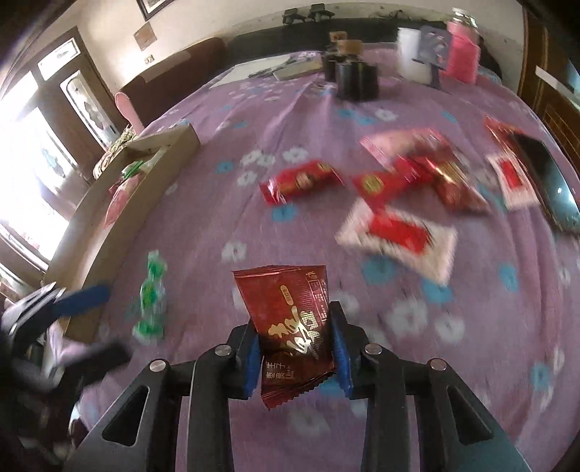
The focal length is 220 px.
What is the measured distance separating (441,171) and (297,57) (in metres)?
0.559

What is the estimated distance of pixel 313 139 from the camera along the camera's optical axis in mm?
216

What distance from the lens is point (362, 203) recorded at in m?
0.160

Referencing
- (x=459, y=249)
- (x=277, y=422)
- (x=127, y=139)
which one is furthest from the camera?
(x=127, y=139)

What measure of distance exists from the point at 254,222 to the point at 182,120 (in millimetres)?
351

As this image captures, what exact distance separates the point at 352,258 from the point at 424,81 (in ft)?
1.200

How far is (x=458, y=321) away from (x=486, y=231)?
3.10 inches

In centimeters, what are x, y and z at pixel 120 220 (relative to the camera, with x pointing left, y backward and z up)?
(18.0, -17.6, 3.0)

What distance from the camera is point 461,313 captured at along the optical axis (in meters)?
0.107

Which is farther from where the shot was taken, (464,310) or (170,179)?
(170,179)

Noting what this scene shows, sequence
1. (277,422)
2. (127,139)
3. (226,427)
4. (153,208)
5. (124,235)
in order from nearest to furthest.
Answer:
(226,427), (277,422), (124,235), (153,208), (127,139)

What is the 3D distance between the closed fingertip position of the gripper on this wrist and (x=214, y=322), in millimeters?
59

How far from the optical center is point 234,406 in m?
0.108

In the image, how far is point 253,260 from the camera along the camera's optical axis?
0.158 meters

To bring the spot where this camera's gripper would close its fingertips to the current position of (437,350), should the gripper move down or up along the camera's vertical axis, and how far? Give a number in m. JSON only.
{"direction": "down", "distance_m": 0.022}

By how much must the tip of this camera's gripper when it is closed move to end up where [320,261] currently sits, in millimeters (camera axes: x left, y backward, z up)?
(-16, -17, 28)

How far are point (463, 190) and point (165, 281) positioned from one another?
25.3 cm

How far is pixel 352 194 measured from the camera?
0.555 ft

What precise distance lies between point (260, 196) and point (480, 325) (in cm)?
19.6

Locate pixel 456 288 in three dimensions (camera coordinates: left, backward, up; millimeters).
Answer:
(-104, -115, -25)

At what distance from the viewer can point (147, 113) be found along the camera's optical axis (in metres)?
0.964

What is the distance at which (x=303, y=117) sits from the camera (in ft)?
0.791

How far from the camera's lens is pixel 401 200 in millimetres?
156

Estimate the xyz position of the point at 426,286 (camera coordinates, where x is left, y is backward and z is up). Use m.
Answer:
(-0.082, -0.122, -0.023)

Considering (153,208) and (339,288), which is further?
(153,208)

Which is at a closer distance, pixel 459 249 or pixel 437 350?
pixel 437 350

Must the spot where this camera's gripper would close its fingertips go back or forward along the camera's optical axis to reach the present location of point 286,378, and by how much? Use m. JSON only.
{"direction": "back", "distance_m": 0.041}
